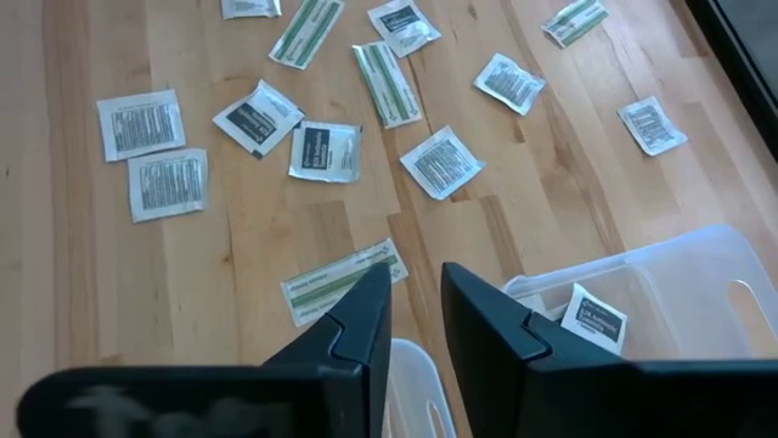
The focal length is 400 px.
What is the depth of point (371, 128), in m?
0.339
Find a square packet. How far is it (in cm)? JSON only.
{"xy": [593, 319], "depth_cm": 30.2}
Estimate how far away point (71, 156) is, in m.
0.290
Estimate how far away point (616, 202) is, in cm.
35.6
